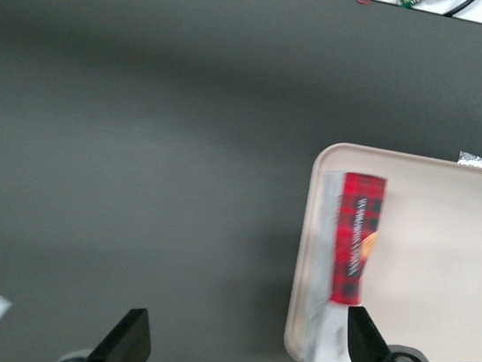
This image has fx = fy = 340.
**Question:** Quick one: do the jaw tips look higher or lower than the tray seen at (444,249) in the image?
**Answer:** lower

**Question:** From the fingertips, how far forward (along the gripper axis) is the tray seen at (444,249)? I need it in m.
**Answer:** around 0.257 m

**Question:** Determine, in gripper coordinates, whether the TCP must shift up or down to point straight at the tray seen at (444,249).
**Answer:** down

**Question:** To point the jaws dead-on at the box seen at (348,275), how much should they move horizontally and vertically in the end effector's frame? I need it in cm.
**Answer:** right by 8.2 cm, down by 3.7 cm

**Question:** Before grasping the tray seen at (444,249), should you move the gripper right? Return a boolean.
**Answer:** true

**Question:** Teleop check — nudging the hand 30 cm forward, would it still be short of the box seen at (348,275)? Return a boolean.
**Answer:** false

